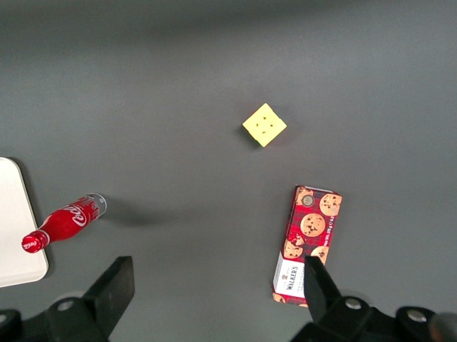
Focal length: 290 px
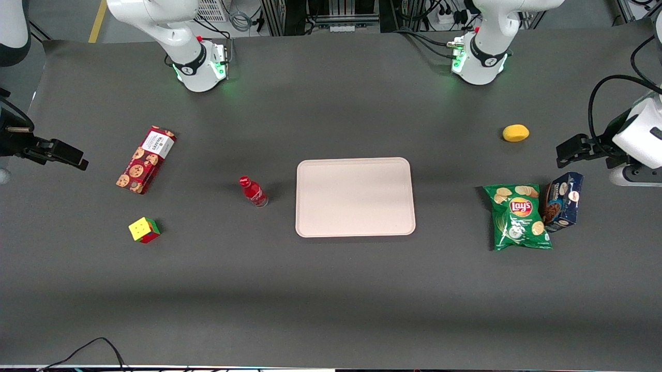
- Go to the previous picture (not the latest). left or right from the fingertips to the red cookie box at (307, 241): right
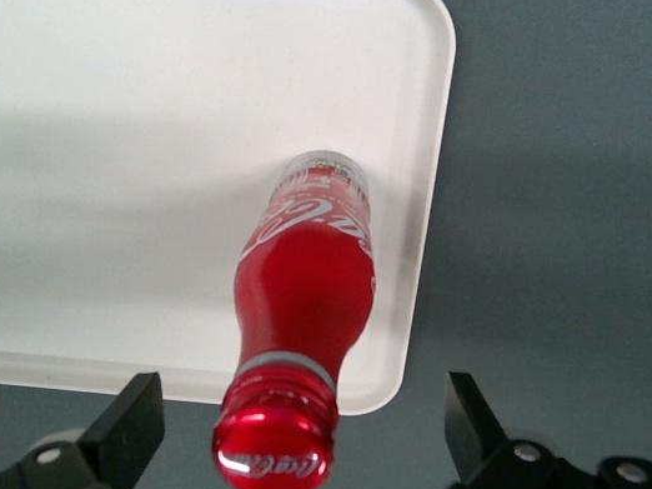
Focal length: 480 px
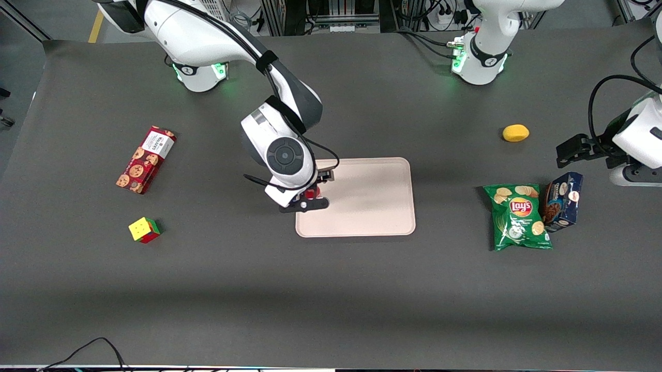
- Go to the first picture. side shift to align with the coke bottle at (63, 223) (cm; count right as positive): -26.5
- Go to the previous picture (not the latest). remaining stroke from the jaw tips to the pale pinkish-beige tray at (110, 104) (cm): 12.1
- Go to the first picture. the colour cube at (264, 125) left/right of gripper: right
